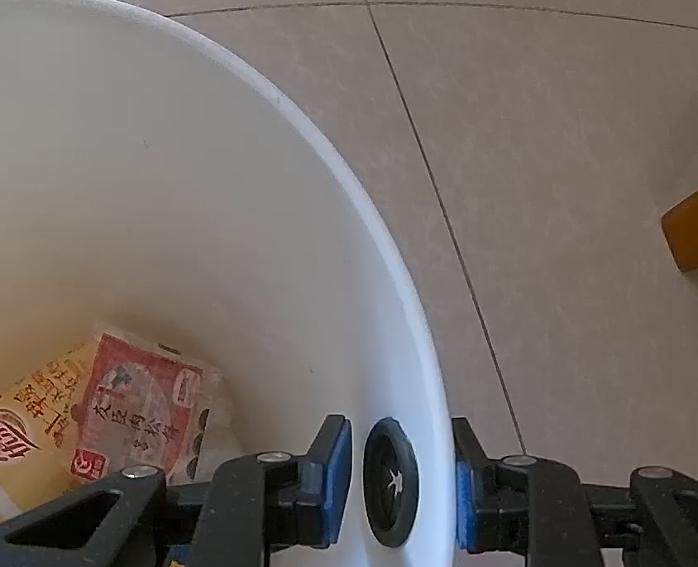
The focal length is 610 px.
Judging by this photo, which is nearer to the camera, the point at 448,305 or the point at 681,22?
the point at 448,305

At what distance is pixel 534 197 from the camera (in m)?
0.522

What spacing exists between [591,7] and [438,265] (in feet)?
1.398

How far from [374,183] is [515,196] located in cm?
12.6

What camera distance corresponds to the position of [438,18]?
0.577 metres

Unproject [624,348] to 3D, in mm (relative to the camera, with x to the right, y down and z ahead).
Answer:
(231, 54, 484)

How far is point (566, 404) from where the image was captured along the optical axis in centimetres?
45.3

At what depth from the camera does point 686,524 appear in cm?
7.0

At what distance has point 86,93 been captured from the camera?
0.551 ft

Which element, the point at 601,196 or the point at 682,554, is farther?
the point at 601,196

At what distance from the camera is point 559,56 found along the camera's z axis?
23.72 inches

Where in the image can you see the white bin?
(2, 218)

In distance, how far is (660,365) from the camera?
1.597 ft

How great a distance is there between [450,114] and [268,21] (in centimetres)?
18.5

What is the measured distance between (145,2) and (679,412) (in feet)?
1.957

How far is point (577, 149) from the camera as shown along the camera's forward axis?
0.557 meters

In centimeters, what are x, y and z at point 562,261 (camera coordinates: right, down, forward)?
(18.0, -1.9, 50.4)

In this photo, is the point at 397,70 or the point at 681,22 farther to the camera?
the point at 681,22
